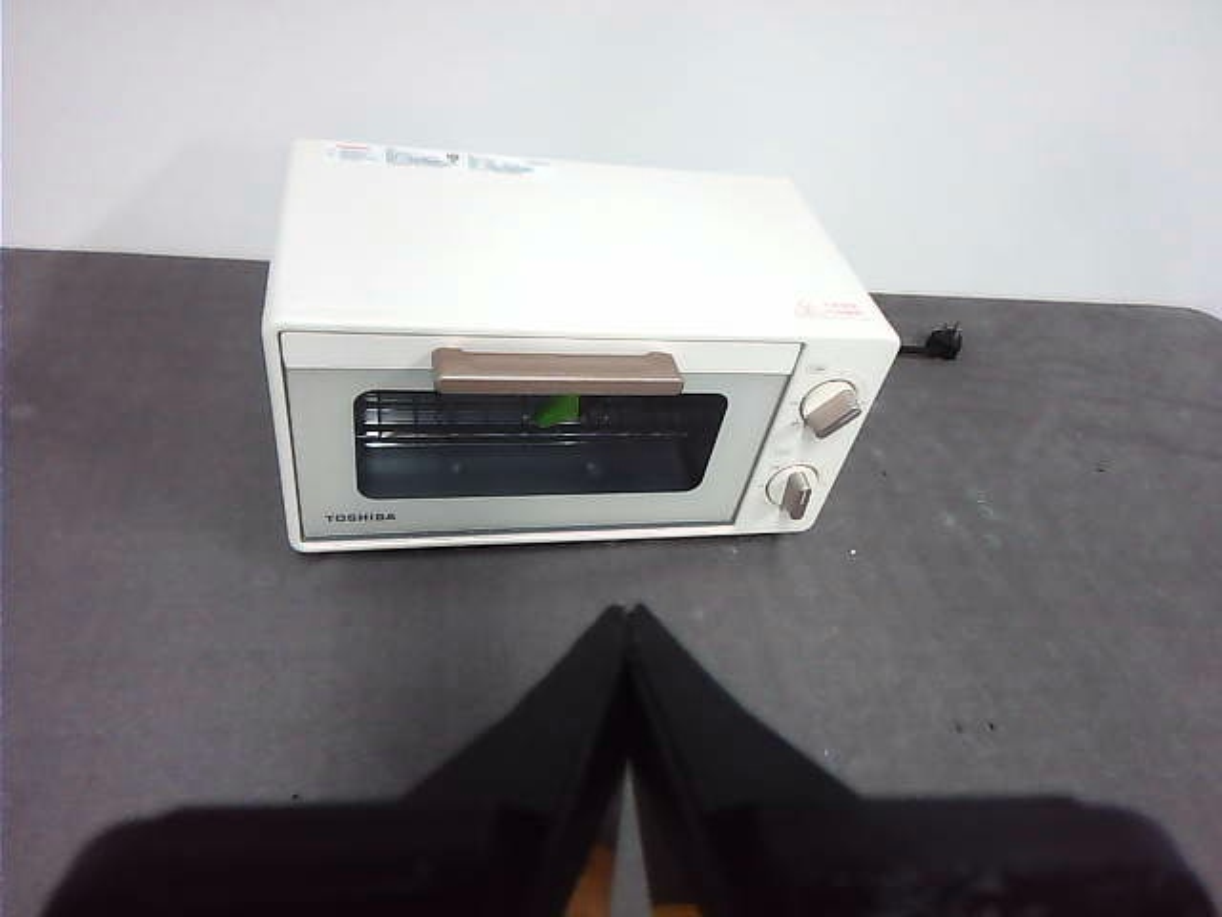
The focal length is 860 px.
What's the range from the camera to the table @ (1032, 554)? Answer in mm.
~710 mm.
If I'm looking through this camera, how far away is the oven? Answer in mm.
~465 mm.
need distance the oven @ (575, 365) to the table
Answer in mm.
~452 mm.
Not the length, the width: how wide is the oven? Answer in mm.
~355 mm.
